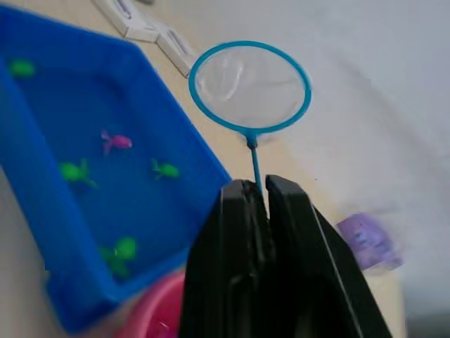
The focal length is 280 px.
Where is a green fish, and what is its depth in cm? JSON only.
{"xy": [166, 169], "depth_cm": 34.6}
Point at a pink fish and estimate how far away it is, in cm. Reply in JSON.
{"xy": [117, 141], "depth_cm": 32.2}
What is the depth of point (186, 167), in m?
0.344
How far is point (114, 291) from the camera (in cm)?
18.3
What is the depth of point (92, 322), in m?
0.206
